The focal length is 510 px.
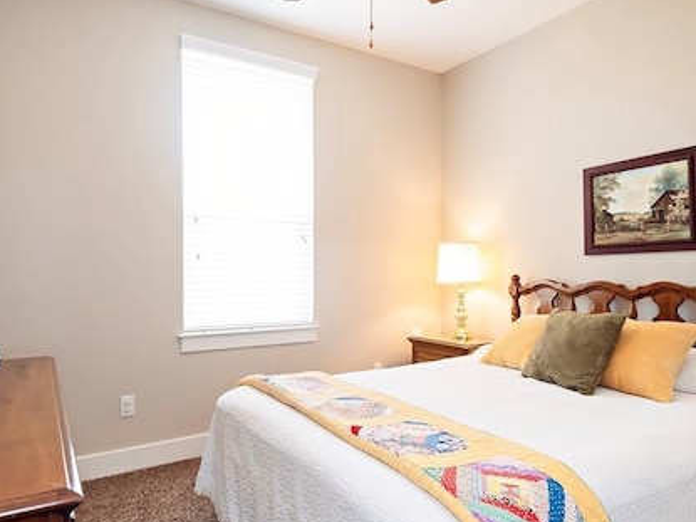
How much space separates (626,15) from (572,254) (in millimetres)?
1369

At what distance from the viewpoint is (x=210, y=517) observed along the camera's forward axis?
234cm

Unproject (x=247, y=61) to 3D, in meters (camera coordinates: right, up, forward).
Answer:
(-0.64, 1.26, 3.35)

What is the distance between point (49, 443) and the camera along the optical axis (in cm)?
104

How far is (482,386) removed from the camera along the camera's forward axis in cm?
231

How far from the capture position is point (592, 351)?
229 cm

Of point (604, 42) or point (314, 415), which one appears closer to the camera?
point (314, 415)

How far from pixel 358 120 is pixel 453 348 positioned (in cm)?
179

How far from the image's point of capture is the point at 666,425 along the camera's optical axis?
1.72 m

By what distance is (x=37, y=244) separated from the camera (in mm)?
2701

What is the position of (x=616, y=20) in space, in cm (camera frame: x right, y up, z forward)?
(155, 137, 304)

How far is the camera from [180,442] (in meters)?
3.04

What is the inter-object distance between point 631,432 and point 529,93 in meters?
2.56

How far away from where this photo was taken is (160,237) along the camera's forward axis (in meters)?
3.03

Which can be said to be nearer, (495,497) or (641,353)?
(495,497)

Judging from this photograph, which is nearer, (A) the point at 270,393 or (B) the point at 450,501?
(B) the point at 450,501

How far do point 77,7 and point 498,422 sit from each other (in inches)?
118

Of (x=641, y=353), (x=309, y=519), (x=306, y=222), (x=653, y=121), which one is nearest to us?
(x=309, y=519)

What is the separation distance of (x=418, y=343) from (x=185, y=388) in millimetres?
1682

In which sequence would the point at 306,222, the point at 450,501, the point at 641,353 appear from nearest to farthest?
the point at 450,501 < the point at 641,353 < the point at 306,222

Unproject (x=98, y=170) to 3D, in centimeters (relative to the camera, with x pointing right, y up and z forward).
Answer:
(-139, 50, 287)

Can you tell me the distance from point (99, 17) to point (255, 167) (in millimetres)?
1157

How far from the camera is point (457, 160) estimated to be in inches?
161
